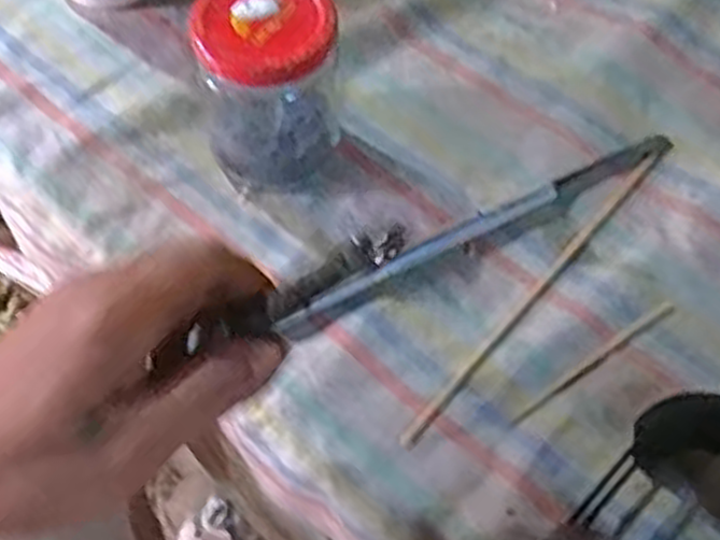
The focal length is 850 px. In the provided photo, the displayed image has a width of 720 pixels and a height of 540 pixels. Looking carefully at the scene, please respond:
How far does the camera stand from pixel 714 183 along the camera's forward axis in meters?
0.44

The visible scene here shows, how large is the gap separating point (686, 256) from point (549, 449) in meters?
0.12

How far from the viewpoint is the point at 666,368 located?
392 millimetres

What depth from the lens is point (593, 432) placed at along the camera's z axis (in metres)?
0.38

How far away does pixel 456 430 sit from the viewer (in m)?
0.38

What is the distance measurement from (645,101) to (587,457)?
8.00 inches

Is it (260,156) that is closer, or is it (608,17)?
(260,156)

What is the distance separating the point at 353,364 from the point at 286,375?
0.103 ft

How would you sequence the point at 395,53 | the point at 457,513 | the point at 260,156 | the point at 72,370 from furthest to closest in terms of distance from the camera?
the point at 395,53
the point at 260,156
the point at 457,513
the point at 72,370

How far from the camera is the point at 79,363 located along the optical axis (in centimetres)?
26.0

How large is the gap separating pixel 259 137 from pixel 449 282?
0.12m

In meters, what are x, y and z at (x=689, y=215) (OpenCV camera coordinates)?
(0.164, -0.027, 0.432)

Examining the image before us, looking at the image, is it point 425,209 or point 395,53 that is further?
point 395,53

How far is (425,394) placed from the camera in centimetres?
38.6

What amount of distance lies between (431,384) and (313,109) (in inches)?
5.91

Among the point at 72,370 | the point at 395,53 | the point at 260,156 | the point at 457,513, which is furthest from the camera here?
the point at 395,53

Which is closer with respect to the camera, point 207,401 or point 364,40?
point 207,401

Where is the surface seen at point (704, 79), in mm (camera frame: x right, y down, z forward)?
(187, -104, 470)

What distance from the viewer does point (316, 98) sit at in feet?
1.41

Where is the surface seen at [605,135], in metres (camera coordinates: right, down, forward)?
(0.130, -0.071, 0.457)

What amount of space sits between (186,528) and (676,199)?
23.68 inches

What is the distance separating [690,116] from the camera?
45.8cm

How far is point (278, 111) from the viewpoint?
42.6cm
